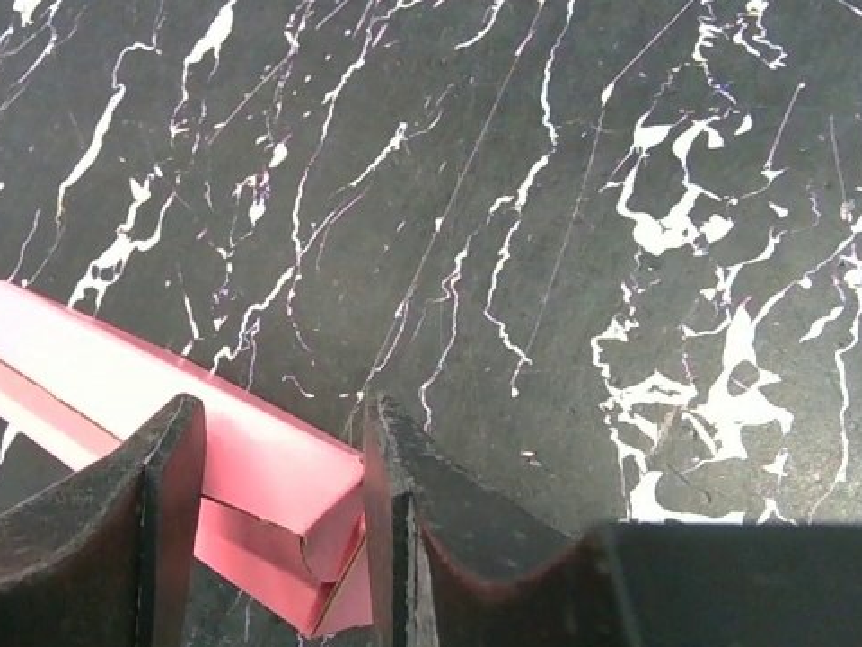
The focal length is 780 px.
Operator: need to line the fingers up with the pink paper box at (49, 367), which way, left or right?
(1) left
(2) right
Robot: (1) left
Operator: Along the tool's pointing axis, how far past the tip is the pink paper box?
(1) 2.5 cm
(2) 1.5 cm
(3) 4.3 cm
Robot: (1) 2.5 cm
